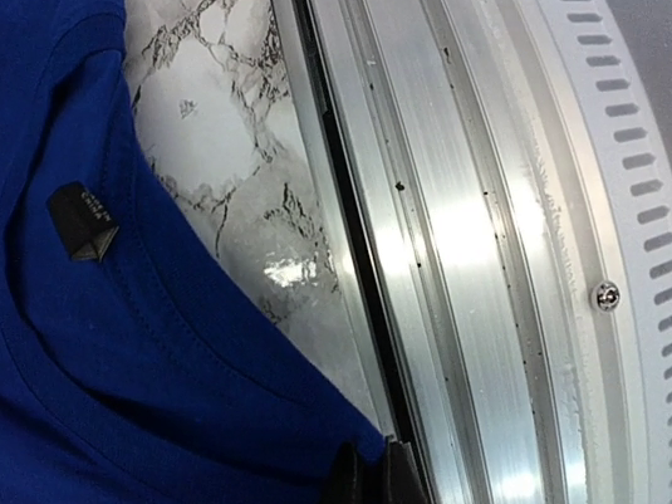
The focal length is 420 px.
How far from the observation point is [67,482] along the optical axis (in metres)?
0.120

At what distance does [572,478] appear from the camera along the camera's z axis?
12.5 centimetres

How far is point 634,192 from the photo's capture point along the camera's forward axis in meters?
0.131

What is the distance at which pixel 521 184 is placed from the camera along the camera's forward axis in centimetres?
13.1

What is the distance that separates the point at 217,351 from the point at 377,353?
49 mm

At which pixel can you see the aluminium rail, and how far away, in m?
(462,245), 0.130 m

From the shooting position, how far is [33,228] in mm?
130

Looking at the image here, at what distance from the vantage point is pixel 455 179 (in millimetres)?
132

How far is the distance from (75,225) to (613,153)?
188mm

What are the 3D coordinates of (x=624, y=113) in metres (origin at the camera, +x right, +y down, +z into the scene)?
(0.112, -0.054, 0.132)

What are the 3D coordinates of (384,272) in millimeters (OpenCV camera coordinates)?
(15, 6, 130)

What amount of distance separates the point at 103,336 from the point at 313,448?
0.251ft

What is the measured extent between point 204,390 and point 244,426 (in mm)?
17

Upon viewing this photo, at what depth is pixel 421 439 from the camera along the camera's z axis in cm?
12.7

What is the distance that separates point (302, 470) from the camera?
12.0cm
